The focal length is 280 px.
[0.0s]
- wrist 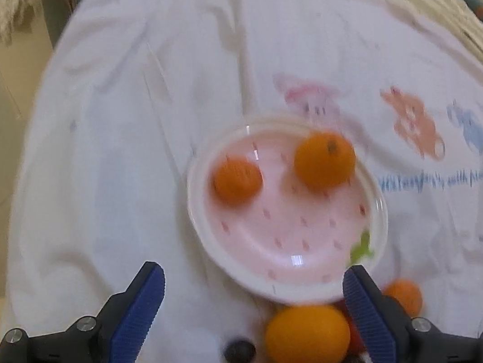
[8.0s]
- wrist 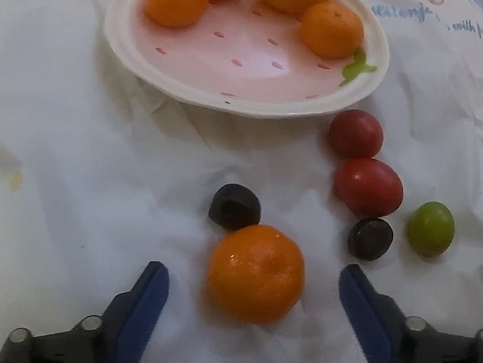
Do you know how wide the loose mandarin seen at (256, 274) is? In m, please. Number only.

0.041

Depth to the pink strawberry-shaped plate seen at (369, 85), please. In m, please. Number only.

0.148

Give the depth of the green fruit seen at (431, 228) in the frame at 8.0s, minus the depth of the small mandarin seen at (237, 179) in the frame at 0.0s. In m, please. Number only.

-0.104

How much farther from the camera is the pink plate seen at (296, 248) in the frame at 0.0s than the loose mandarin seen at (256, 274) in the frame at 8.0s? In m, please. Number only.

0.149

